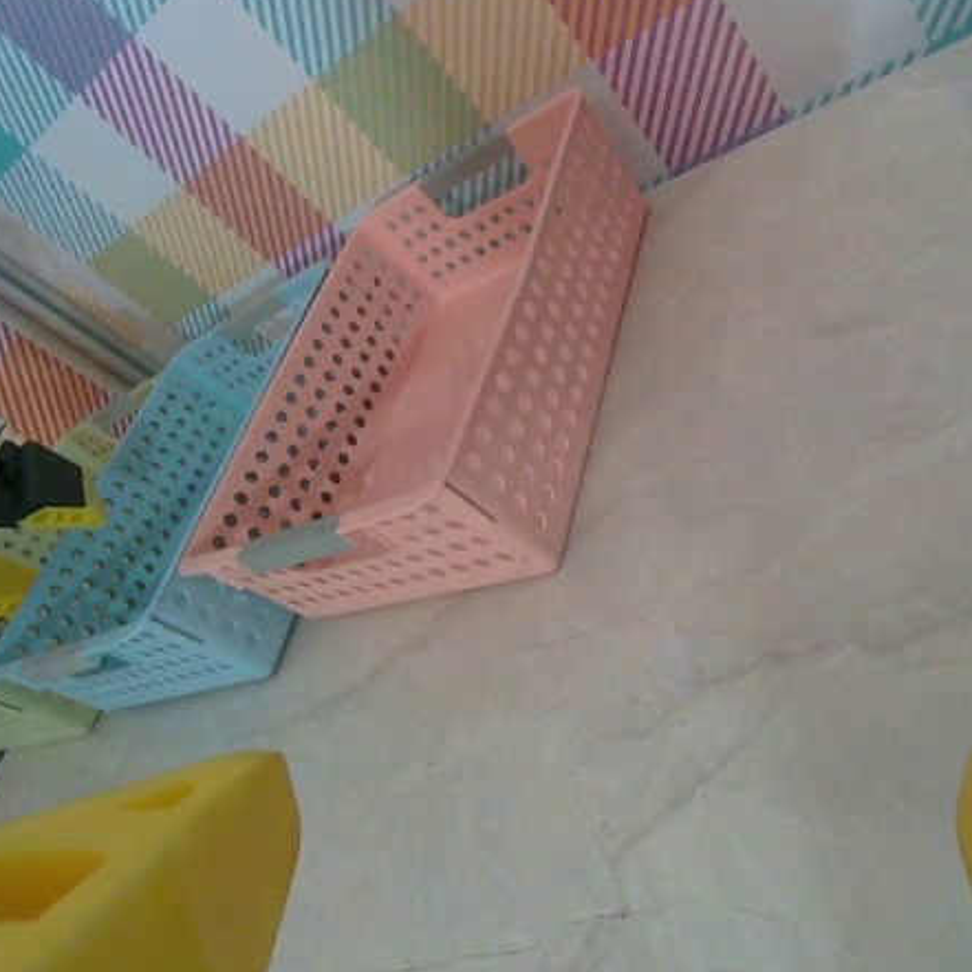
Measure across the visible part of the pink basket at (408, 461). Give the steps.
True span ≈ 30.8 cm
Edges: (344, 612), (592, 115)
Span in pixels = √((592 − 344)² + (612 − 115)²) = 555 px
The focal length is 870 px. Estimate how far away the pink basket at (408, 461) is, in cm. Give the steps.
Distance from the camera = focal length × true span ÷ span in pixels = 870 × 30.8 ÷ 555 = 48.3 cm
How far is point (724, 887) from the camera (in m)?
0.266
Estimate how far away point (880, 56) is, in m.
0.491
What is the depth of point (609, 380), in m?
0.459
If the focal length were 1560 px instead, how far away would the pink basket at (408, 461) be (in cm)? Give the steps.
Distance from the camera = focal length × true span ÷ span in pixels = 1560 × 30.8 ÷ 555 = 86.6 cm
